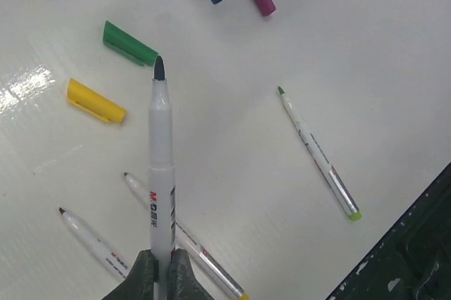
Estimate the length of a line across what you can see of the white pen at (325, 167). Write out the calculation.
Real size ~ 13.5 cm
Edges: (278, 87), (357, 219)
Apparent size = sqrt((357 - 278)**2 + (219 - 87)**2) = 154 px
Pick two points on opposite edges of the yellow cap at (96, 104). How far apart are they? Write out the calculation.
Real size ~ 4.0 cm
Edges: (68, 88), (122, 120)
Apparent size = sqrt((122 - 68)**2 + (120 - 88)**2) = 63 px
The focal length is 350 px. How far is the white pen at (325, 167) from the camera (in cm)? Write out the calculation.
Depth = focal length * real size / apparent size = 350 * 13.5 / 154 = 30.7 cm
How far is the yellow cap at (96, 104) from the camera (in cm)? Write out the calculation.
Depth = focal length * real size / apparent size = 350 * 4.0 / 63 = 22.2 cm
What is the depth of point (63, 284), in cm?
22.2
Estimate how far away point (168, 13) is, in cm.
26.5
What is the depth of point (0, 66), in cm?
22.0
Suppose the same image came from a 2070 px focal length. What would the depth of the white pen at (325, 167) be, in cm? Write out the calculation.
Depth = focal length * real size / apparent size = 2070 * 13.5 / 154 = 181.5 cm
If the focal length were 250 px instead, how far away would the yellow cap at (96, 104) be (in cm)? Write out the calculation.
Depth = focal length * real size / apparent size = 250 * 4.0 / 63 = 15.9 cm
